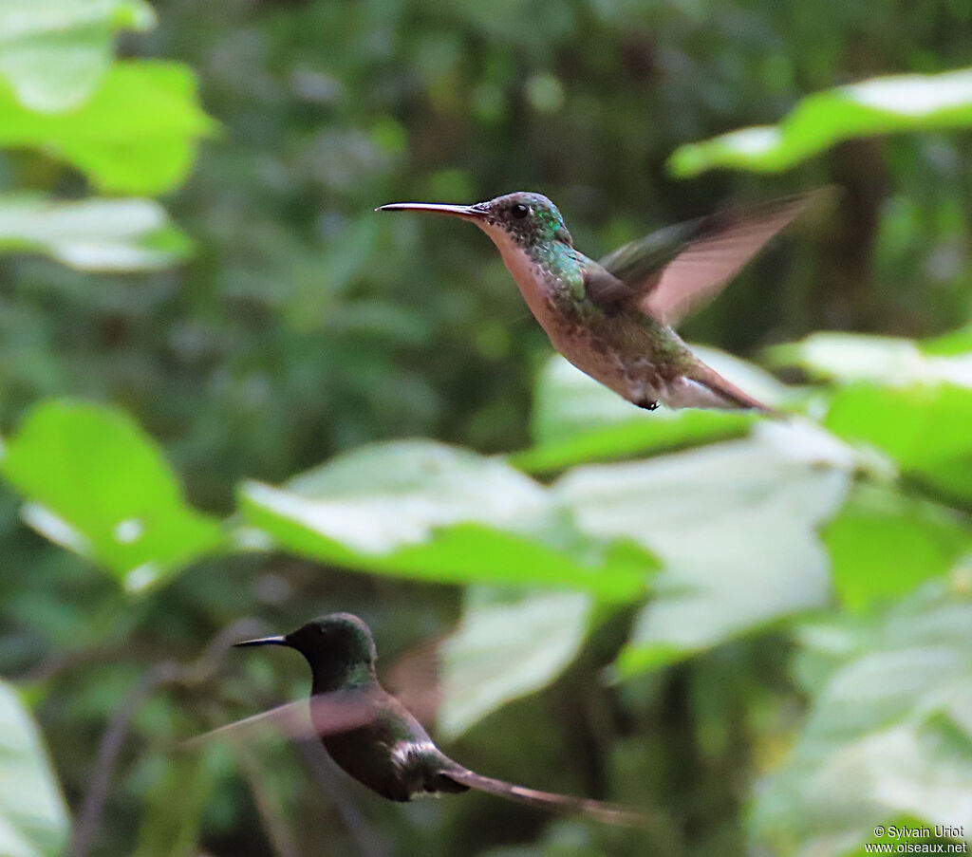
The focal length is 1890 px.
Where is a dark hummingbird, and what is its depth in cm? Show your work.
Location: (629, 289)
Opposite edges: (380, 208), (769, 410)
Apparent size = √((769 - 380)² + (410 - 208)²) = 438 px
Physical size ≈ 10.0 cm
Depth = focal length × physical size / apparent size = 1890 × 10.0 / 438 = 43.2 cm
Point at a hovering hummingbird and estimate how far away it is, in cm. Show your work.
Location: (385, 726)
Opposite edges: (237, 644), (642, 823)
Apparent size = √((642 - 237)² + (823 - 644)²) = 443 px
Physical size ≈ 9.5 cm
Depth = focal length × physical size / apparent size = 1890 × 9.5 / 443 = 40.5 cm
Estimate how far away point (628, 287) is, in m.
0.432
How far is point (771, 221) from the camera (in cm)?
43.8
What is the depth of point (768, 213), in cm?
43.5
